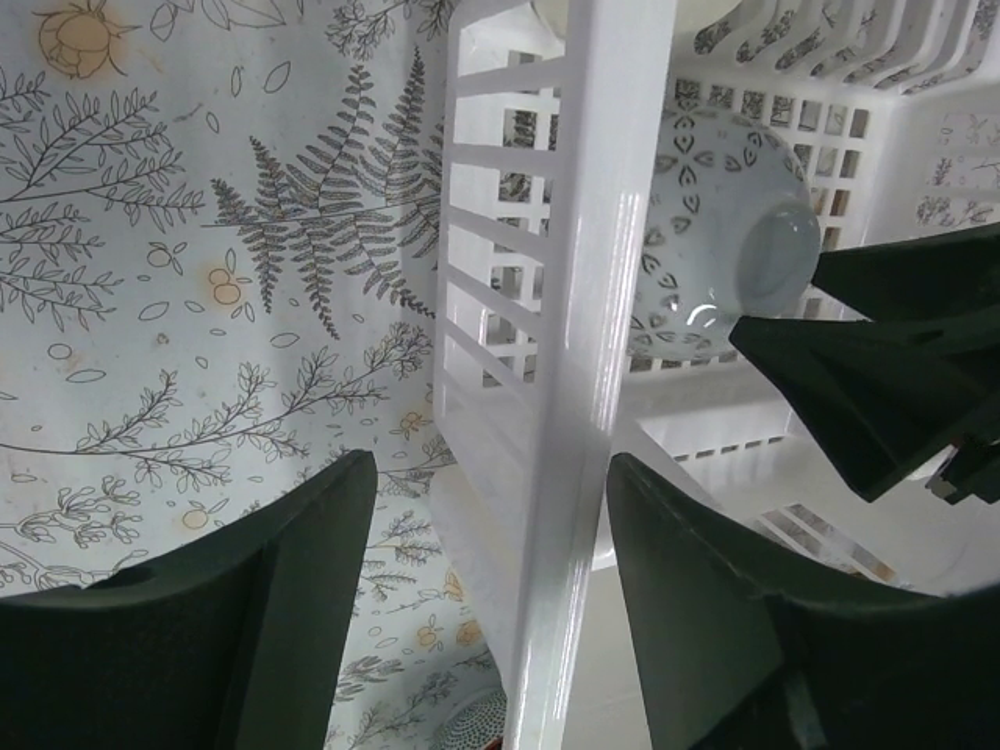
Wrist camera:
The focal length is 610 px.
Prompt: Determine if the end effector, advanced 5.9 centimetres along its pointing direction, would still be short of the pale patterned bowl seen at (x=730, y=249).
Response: Yes.

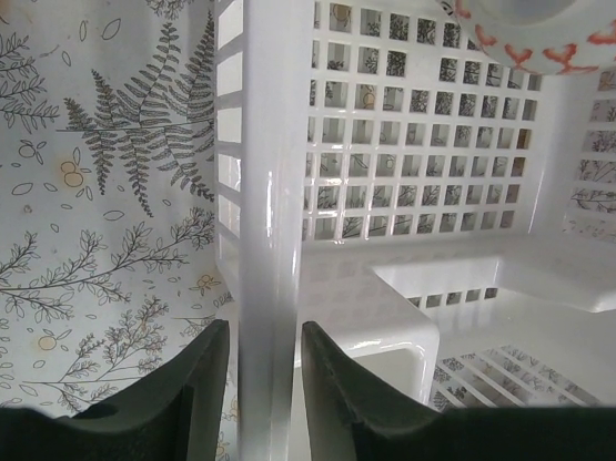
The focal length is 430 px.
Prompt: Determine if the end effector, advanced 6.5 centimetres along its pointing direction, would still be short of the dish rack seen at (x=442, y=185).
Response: Yes.

